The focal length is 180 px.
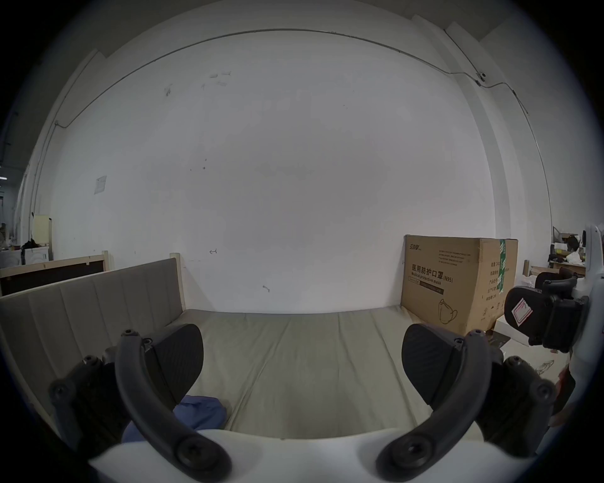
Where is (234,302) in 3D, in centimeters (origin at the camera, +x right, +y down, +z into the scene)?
(-43.3, 38.4, 104.6)

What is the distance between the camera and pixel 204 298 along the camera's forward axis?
1.032 meters

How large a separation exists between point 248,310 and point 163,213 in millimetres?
887

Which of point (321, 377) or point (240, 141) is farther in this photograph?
point (240, 141)

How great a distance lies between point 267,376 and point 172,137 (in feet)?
5.206

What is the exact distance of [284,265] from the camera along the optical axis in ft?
3.473

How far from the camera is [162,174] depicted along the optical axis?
96.9cm

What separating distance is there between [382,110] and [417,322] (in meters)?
1.500

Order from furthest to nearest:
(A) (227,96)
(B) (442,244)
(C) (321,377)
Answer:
(A) (227,96)
(B) (442,244)
(C) (321,377)

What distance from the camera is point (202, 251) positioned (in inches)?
40.16

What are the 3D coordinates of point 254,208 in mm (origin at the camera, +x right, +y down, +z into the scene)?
(-282, -205, 1032)

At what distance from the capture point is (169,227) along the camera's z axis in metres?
0.994

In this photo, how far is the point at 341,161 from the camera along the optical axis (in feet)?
3.456

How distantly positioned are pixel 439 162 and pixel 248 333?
181.0cm

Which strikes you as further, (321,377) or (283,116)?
(283,116)

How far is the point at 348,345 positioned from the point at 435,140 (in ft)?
5.489

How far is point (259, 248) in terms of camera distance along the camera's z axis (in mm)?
1044

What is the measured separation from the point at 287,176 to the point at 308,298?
757 mm

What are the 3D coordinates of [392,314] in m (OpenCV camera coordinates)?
(0.558, 0.451, 0.964)

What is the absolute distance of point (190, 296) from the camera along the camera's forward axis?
1.024m

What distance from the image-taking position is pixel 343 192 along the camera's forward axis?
1064 millimetres

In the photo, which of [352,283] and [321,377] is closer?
[321,377]

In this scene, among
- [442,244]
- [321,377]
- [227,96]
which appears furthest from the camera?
[227,96]
